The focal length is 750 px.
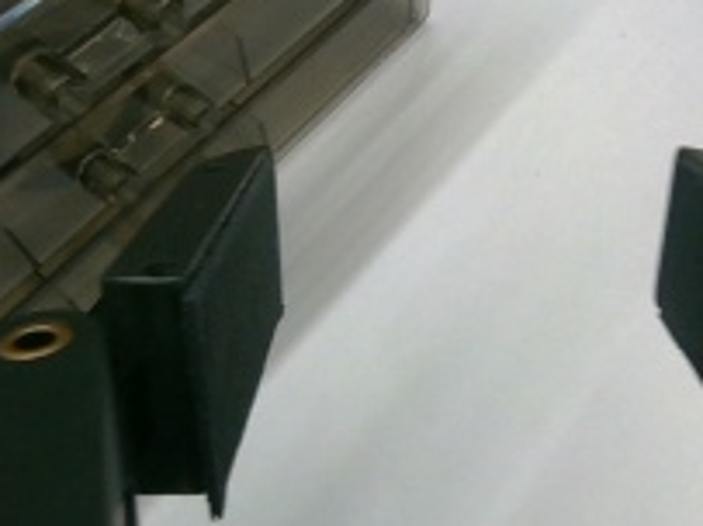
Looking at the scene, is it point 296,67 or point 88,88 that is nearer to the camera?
point 88,88

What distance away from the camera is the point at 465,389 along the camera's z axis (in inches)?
7.98

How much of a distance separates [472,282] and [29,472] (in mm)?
168

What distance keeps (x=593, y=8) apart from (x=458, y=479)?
17.9cm

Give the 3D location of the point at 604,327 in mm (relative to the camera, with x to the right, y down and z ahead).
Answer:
(72, 18, 209)

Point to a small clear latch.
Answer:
[112,102]

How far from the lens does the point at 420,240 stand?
0.225 meters

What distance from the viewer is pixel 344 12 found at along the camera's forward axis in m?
0.222

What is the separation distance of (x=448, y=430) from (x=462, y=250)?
0.178ft

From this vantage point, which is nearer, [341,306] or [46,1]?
[46,1]

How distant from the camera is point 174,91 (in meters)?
0.181

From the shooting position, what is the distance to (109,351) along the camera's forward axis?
3.15 inches

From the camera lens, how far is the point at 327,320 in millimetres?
214

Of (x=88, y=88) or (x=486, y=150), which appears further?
(x=486, y=150)

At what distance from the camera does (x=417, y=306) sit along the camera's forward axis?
215 millimetres

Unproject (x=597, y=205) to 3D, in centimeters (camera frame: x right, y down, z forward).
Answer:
(7.7, -1.8, 22.8)

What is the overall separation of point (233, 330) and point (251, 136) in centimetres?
13.8

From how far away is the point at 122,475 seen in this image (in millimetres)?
64
